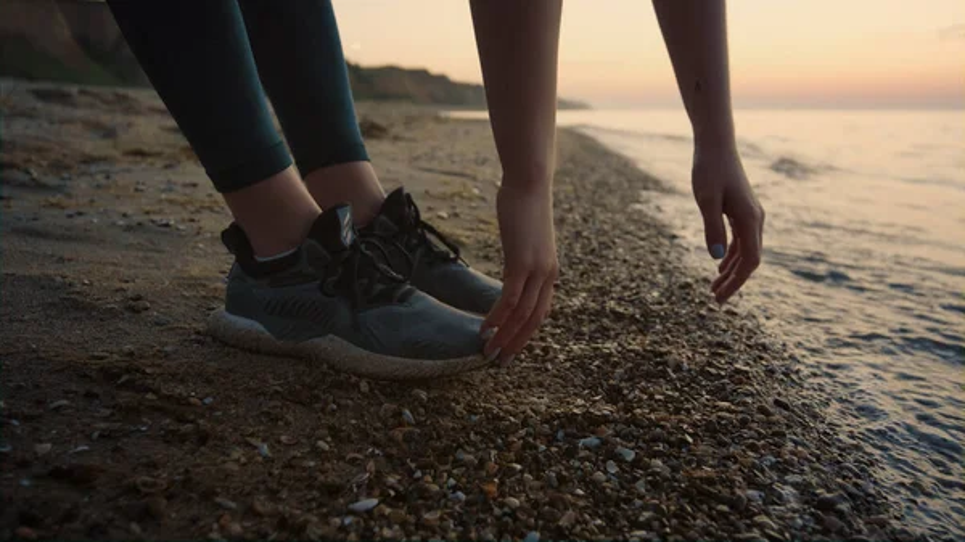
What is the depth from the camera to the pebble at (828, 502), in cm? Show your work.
Edges: (815, 502), (845, 502)
Physical size parallel to the image plane: about 2.0 cm
Size in the image = 845 - 815 = 30 px
Focal length: about 800 px
Depth = focal length * physical size / size in the image = 800 * 2.0 / 30 = 53.3 cm
